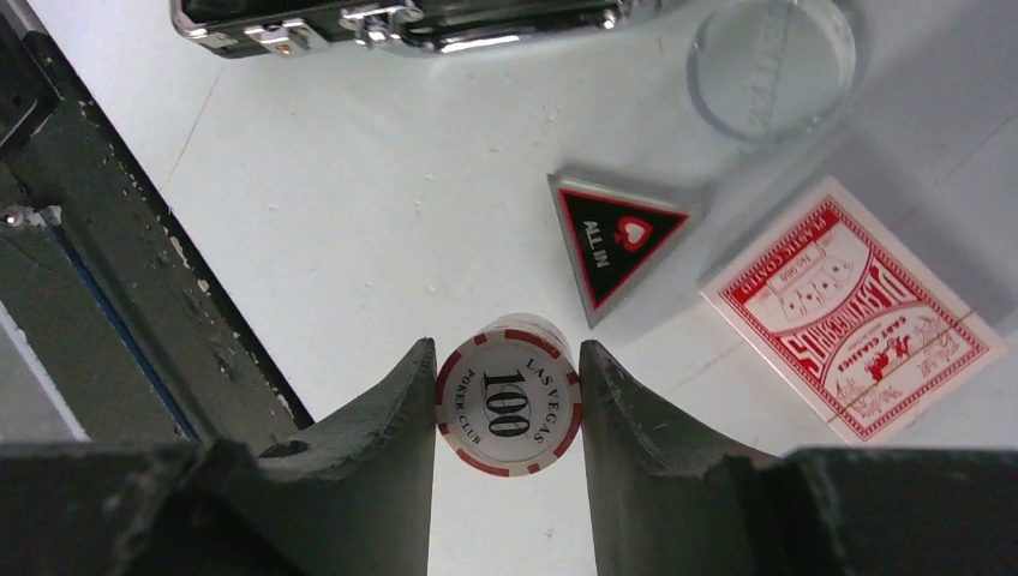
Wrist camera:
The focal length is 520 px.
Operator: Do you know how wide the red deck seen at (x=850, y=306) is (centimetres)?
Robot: 8.8cm
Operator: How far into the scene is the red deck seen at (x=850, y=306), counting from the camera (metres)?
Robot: 0.196m
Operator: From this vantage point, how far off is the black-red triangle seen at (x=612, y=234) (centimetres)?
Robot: 22.4cm
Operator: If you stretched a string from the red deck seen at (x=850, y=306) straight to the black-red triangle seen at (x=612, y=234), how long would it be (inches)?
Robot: 3.8in
